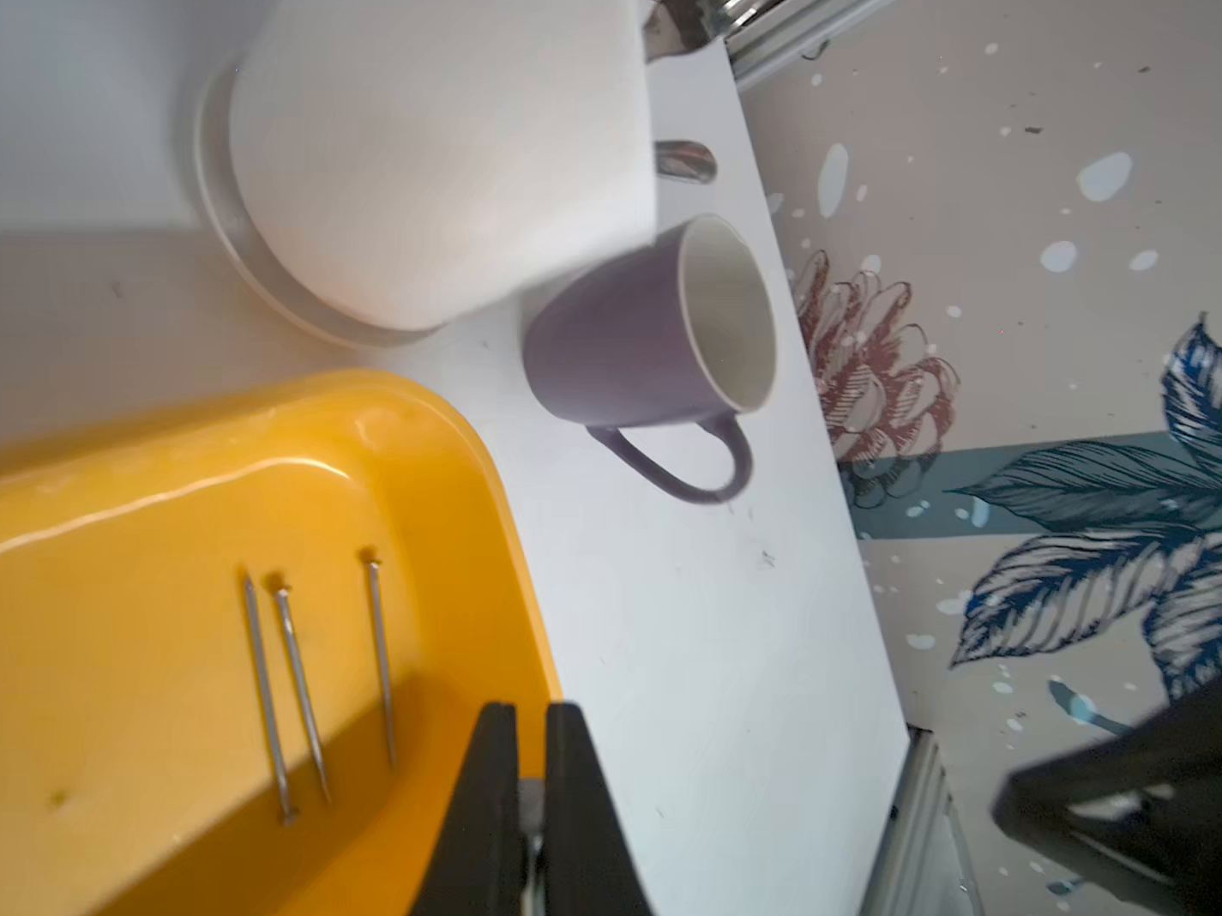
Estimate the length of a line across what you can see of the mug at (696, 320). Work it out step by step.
Physical size ≈ 11.1 cm
Opposite edges: (609, 447), (747, 248)
Apparent size = √((747 - 609)² + (447 - 248)²) = 242 px
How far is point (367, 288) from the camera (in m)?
0.178
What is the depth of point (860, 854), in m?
0.480
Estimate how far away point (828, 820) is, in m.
0.451
